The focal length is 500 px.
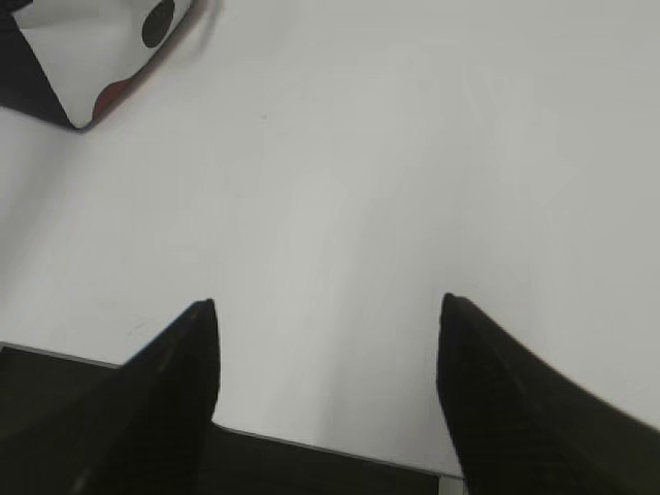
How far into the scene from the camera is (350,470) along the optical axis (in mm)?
317

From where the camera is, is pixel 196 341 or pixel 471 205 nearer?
pixel 196 341

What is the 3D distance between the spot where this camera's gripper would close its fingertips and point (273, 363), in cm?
24.2

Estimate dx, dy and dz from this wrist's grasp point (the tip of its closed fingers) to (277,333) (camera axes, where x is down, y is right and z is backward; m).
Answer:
(0.050, -0.038, -0.240)

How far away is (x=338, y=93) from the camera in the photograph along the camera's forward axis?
479mm

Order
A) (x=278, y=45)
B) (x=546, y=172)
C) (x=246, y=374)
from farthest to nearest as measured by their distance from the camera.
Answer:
1. (x=278, y=45)
2. (x=546, y=172)
3. (x=246, y=374)

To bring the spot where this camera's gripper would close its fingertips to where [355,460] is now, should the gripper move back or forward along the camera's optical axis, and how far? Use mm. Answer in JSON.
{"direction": "forward", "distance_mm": 199}

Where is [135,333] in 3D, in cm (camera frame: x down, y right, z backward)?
(7.5, -14.1, -36.4)

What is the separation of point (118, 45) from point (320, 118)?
0.183 metres

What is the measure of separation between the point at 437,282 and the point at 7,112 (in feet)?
1.373

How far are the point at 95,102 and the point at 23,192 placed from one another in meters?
0.096

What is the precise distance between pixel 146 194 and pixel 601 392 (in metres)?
0.369

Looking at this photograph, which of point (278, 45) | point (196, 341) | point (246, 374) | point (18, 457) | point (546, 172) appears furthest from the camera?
point (278, 45)

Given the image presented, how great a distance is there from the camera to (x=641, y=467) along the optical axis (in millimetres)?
59

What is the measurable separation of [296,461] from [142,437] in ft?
0.893

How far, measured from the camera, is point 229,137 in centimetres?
45.4

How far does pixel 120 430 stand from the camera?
0.070 m

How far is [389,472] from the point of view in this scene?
1.040 ft

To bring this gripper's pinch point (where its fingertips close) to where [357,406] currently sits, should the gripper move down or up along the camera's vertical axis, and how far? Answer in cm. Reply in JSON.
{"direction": "down", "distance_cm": 9.2}

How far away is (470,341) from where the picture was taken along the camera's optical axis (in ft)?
0.320

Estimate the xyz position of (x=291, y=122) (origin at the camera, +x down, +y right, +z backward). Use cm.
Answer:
(-9.7, -3.8, -46.2)

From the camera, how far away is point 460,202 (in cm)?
41.2

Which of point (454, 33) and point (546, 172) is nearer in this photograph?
point (546, 172)

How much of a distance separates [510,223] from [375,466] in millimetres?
208

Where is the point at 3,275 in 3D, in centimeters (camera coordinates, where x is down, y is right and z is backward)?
(3.6, -25.0, -38.8)

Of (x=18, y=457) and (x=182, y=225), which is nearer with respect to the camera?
(x=18, y=457)

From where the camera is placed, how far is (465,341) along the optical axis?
10.1 cm
